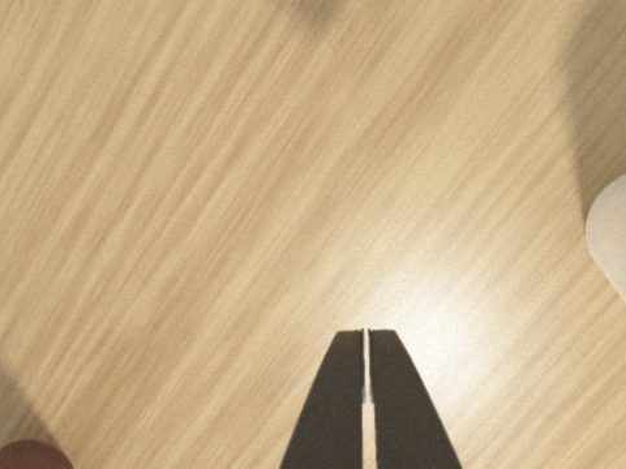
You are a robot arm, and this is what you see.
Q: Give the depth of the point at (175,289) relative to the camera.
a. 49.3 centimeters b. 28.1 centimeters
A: b. 28.1 centimeters
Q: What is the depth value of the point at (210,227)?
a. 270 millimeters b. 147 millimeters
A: a. 270 millimeters
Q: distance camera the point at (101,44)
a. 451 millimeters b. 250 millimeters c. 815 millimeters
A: b. 250 millimeters
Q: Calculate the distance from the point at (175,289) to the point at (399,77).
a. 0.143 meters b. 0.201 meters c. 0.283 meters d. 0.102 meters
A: a. 0.143 meters
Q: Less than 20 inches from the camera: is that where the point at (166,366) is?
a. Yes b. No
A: a. Yes
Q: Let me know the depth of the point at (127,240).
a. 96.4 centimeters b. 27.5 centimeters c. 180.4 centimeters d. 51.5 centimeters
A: b. 27.5 centimeters
